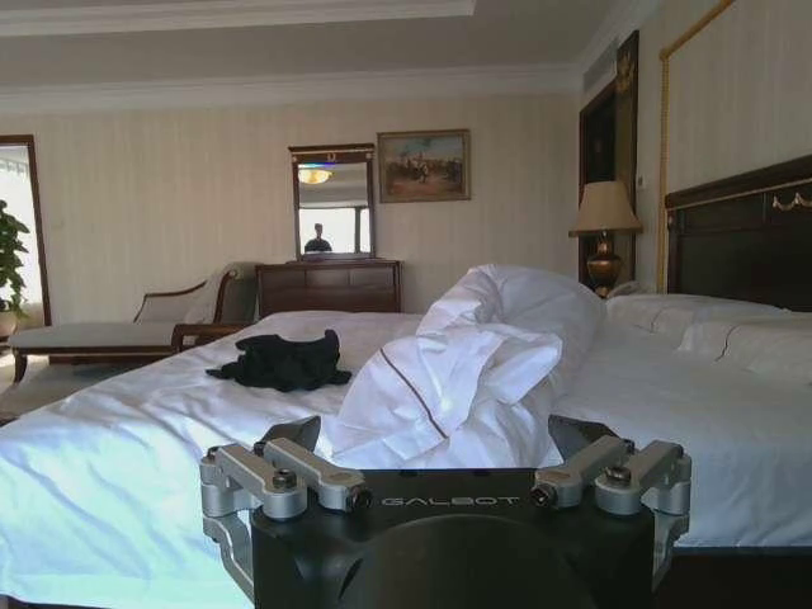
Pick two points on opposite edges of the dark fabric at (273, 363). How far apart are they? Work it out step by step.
True size ≈ 26.5 cm
Opposite edges: (222, 367), (338, 358)
Apparent size = √((338 - 222)² + (367 - 358)²) = 116 px
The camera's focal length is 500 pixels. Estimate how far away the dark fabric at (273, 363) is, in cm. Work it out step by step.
Distance from the camera = focal length × true size / apparent size = 500 × 26.5 / 116 = 114.2 cm
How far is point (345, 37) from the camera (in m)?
3.56
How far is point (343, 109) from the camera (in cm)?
430.3
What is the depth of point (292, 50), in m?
3.73
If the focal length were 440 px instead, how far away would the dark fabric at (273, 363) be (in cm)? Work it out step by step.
Distance from the camera = focal length × true size / apparent size = 440 × 26.5 / 116 = 100.5 cm
